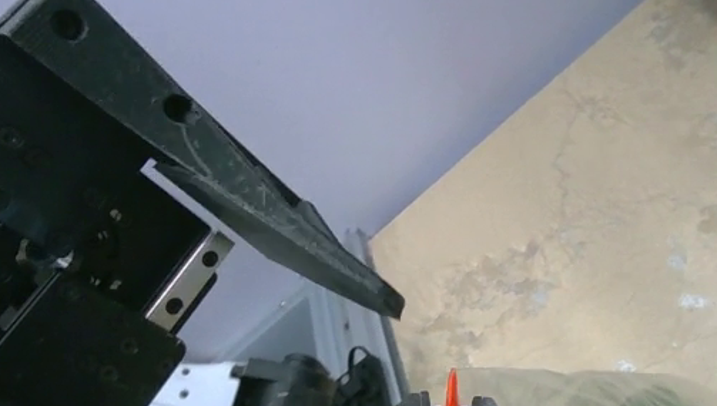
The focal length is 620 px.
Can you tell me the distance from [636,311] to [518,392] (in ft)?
0.36

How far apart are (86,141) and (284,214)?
0.06 meters

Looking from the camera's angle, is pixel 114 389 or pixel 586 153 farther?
pixel 586 153

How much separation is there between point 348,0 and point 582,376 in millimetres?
404

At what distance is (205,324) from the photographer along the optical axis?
81.5 cm

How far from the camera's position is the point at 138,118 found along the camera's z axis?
6.98 inches

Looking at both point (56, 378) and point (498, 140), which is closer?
point (56, 378)

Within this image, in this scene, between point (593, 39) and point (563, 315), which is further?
point (593, 39)

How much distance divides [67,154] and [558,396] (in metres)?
0.38

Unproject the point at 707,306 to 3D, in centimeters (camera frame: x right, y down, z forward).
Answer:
(24.3, 7.1, 39.4)

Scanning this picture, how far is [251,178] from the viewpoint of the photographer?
0.575 feet

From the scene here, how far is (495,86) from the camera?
0.68 meters

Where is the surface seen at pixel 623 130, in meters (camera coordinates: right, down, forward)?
(0.243, -0.068, 0.542)

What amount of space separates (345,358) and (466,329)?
6.04 inches

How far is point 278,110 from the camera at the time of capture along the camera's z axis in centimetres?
66.7

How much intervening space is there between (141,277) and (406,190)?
0.54m

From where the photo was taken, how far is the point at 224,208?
0.588 feet

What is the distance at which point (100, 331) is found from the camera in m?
0.20

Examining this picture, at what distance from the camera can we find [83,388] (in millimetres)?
200

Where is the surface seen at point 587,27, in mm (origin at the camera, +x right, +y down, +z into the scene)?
(248, -190, 652)

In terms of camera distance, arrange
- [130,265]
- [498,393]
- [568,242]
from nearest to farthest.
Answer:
1. [130,265]
2. [498,393]
3. [568,242]

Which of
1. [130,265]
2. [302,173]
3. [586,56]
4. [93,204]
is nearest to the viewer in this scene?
[93,204]

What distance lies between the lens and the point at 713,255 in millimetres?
410
